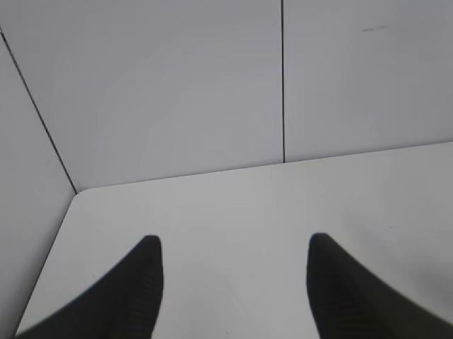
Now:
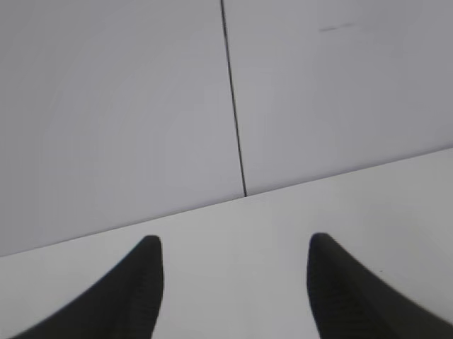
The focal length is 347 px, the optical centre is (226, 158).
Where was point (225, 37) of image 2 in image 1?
[283, 29]
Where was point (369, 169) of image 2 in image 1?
[391, 149]
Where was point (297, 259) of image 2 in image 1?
[322, 211]
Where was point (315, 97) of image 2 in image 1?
[351, 84]
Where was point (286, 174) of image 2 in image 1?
[319, 147]
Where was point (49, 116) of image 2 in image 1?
[140, 82]
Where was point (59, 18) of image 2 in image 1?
[159, 8]
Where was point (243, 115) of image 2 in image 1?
[290, 94]
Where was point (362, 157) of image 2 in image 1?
[387, 138]
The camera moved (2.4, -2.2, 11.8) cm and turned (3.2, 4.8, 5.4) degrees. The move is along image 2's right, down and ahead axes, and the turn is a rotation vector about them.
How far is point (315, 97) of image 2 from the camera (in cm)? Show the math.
In image 1: (351, 84)
Lens distortion: small
Corrected for the turn = (351, 84) rotated by (-3.2, -4.8, -5.4) degrees = (312, 96)
Parallax in x = 312 - 315 = -3 px, too small to triangulate
Depth ~ 47.5 cm
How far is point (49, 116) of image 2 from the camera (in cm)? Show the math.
In image 1: (140, 82)
Lens distortion: small
Corrected for the turn = (140, 82) rotated by (-3.2, -4.8, -5.4) degrees = (103, 110)
Parallax in x = 103 - 49 = 54 px
Pixels from centre = 103 - 226 = -123 px
Depth = (focal length * move right - pixels from centre * move ahead) / parallax = (347 * 2.4 - (-123) * 11.8) / 54 = (832.8 - (-1451.4)) / 54 = 2284.2 / 54 = 42.3 cm
